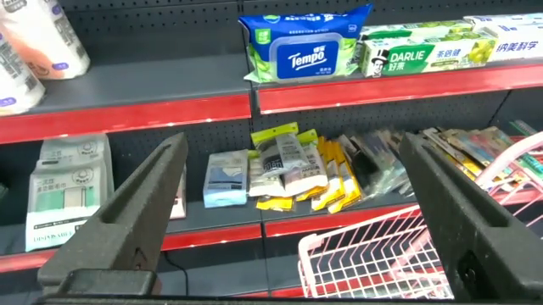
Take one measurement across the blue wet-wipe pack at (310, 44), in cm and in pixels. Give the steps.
Real span ≈ 16.6 cm
Endpoints: (248, 50), (356, 40)
Span in pixels = sqrt((356 - 248)^2 + (50 - 40)^2) = 108 px
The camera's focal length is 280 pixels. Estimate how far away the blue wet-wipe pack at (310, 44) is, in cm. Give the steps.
Depth = focal length * real span / span in pixels = 280 * 16.6 / 108 = 43.0 cm
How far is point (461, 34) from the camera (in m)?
0.47
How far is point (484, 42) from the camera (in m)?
0.46
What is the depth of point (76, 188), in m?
0.75
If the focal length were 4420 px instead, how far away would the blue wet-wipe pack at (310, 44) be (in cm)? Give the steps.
Depth = focal length * real span / span in pixels = 4420 * 16.6 / 108 = 679.4 cm
